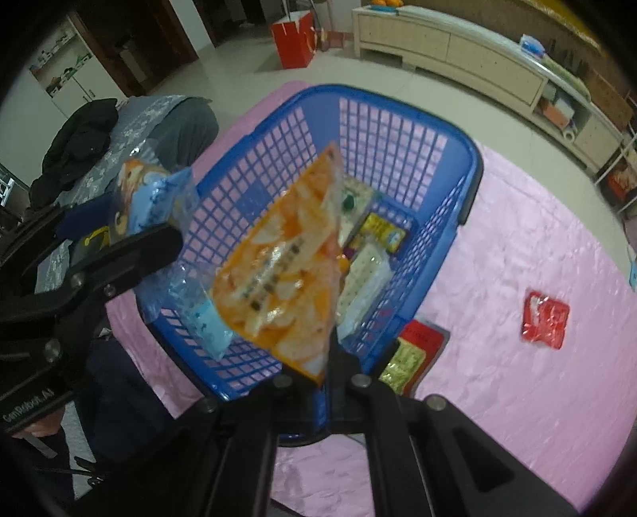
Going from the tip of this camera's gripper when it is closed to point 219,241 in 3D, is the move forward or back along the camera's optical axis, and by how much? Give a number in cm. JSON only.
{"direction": "forward", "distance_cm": 8.1}

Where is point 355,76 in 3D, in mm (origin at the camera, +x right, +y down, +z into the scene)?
(198, -1068, 1023)

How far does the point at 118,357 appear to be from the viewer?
246 millimetres

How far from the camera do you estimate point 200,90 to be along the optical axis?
1268 mm

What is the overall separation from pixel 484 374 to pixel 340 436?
0.17 metres

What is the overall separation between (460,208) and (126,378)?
411mm

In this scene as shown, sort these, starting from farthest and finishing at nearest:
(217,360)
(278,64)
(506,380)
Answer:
1. (278,64)
2. (506,380)
3. (217,360)

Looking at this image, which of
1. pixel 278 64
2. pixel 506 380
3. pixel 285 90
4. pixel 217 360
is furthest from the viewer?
pixel 278 64

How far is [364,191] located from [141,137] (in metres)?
0.61

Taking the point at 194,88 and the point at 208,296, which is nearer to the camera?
the point at 208,296

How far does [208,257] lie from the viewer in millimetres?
206

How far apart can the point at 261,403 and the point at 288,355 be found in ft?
0.06

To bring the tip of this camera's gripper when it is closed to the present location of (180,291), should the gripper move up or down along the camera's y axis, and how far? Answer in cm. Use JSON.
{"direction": "up", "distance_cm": 2.1}

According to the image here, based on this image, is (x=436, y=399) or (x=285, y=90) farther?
(x=285, y=90)

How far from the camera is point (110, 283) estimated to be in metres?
0.06

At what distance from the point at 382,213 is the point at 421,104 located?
3.430 feet

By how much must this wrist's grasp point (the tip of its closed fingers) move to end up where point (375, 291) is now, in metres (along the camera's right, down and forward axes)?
(0.049, -0.017, 0.085)

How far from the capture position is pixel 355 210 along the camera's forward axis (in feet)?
0.83

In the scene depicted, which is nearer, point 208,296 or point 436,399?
point 436,399

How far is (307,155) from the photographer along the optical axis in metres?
0.24

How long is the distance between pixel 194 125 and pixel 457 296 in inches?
27.26

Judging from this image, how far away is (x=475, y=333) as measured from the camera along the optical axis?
0.22 m

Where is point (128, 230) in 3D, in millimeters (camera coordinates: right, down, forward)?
(-78, -16, 76)

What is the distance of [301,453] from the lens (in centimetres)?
20.3

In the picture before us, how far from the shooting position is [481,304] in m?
0.23

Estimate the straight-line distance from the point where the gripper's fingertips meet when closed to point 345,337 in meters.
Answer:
0.07

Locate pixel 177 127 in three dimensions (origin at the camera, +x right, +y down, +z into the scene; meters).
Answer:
(-0.367, -0.370, 0.470)
